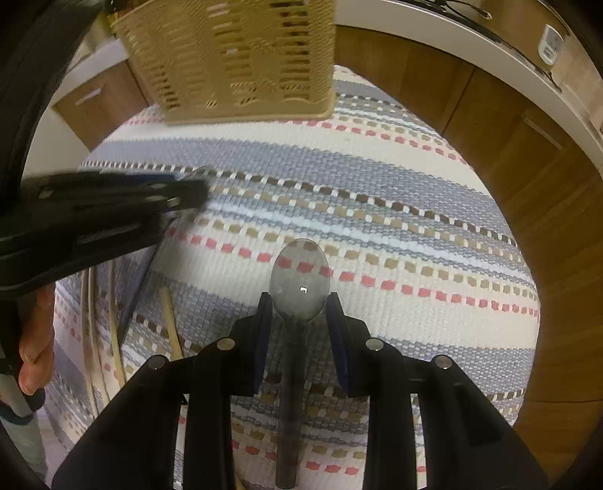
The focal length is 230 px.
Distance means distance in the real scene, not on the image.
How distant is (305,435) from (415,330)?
92 mm

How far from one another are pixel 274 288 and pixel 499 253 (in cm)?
17.3

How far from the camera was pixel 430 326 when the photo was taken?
12.2 centimetres

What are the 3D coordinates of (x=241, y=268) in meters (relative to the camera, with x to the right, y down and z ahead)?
(-0.037, 0.014, 0.142)

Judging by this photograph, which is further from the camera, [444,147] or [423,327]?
[444,147]

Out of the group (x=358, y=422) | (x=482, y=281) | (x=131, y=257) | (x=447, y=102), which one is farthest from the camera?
(x=447, y=102)

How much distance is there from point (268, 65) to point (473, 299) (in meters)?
0.226

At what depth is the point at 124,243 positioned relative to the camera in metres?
0.062

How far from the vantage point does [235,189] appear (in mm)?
163

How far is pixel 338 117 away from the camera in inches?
7.33

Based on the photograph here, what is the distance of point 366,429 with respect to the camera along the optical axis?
0.102 metres

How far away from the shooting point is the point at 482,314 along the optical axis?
12.0 centimetres

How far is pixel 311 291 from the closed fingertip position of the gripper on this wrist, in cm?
1.2

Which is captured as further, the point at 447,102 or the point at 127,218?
the point at 447,102

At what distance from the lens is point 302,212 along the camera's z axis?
0.154 m

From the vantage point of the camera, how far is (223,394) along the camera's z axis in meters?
0.057

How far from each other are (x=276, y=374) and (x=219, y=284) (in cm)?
6.5

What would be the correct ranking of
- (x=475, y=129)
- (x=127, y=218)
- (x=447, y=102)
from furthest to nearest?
(x=475, y=129), (x=447, y=102), (x=127, y=218)

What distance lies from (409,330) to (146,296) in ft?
0.584

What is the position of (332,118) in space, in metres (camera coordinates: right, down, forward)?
(0.029, -0.114, 0.186)

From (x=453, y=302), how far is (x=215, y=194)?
7.27 inches

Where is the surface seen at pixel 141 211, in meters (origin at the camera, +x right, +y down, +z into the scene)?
(-0.054, -0.011, 0.065)

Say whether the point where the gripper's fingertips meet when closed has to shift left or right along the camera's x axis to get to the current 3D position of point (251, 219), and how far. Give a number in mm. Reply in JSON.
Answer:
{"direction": "left", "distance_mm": 34}

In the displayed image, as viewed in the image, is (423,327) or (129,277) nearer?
(423,327)

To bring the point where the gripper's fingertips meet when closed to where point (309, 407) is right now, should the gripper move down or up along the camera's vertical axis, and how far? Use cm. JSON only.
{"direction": "down", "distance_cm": 5.7}

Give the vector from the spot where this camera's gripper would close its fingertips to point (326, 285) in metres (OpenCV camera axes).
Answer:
(0.014, -0.013, 0.001)

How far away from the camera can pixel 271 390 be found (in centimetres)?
11.5
